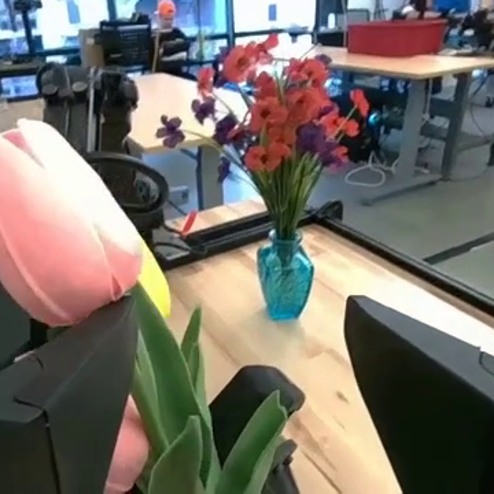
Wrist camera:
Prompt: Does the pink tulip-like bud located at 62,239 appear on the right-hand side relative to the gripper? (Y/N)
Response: N

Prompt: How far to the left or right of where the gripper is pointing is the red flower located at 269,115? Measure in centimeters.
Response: right: 5 centimeters

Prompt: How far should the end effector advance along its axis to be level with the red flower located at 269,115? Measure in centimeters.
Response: about 36 centimeters

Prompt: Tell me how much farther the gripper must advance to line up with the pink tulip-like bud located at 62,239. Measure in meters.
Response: about 0.01 meters

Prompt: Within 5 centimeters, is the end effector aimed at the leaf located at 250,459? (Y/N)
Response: N

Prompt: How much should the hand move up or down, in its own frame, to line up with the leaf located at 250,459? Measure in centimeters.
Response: down: 9 centimeters

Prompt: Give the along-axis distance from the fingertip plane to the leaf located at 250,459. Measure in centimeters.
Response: about 4 centimeters

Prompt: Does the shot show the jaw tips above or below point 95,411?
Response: above

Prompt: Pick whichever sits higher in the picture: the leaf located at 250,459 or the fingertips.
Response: the fingertips

